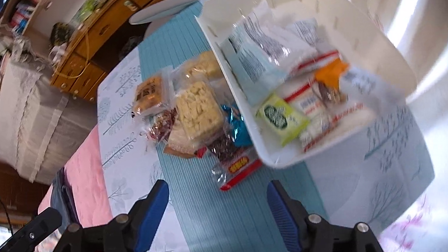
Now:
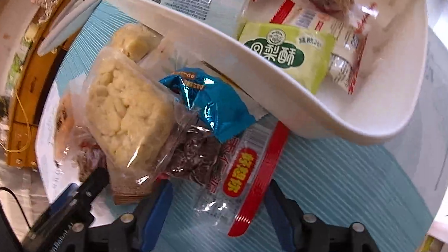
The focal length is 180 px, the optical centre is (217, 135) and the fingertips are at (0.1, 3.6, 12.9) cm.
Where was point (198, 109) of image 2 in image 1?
[233, 128]
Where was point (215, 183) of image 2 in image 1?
[226, 163]
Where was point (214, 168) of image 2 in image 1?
[229, 157]
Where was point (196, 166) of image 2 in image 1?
[222, 153]
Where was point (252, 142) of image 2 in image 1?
[250, 154]
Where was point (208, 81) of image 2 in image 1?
[242, 118]
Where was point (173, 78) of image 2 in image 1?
[228, 109]
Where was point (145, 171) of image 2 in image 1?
[198, 143]
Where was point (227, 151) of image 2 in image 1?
[238, 153]
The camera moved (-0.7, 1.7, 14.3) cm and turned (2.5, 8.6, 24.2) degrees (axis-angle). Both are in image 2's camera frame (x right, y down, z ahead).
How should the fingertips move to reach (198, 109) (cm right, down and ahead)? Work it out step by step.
In image 1: (233, 128)
Lens distortion: small
Without the rotation = (233, 128) rotated by (-2.5, -8.6, -24.2) degrees = (204, 135)
Parallax in y = 135 - 109 = 26 px
Pixels from centre = 135 - 135 = 0 px
Depth = (focal length * move down - pixels from centre * move ahead) / parallax = (180 * 1.7 - 0 * 14.3) / 26 = (306 - 0) / 26 = 306 / 26 = 11.8 cm
Right of the camera = (x - centre x) * depth / focal length = (198 - 217) * 11.8 / 180 = -1.2 cm
Down from the camera = (y - centre y) * depth / focal length = (109 - 135) * 11.8 / 180 = -1.7 cm
From the fingertips = (right, down, depth) - fingertips = (-1.2, -1.7, 11.8) - (0.1, 3.6, 12.9) = (-1.3, -5.3, -1.1) cm
If I closed now, would that point be between the fingertips? no
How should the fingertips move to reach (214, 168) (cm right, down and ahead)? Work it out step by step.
In image 1: (229, 157)
Lens distortion: small
Without the rotation = (229, 157) rotated by (-2.5, -8.6, -24.2) degrees = (212, 163)
Parallax in y = 163 - 168 = -5 px, too small to triangulate
Depth: about 11.9 cm
Right of the camera = (x - centre x) * depth / focal length = (214 - 217) * 11.9 / 180 = -0.2 cm
Down from the camera = (y - centre y) * depth / focal length = (168 - 135) * 11.9 / 180 = 2.2 cm
From the fingertips = (right, down, depth) - fingertips = (-0.2, 2.2, 11.9) - (0.1, 3.6, 12.9) = (-0.3, -1.4, -1.0) cm
If I closed now, would that point be between the fingertips? maybe
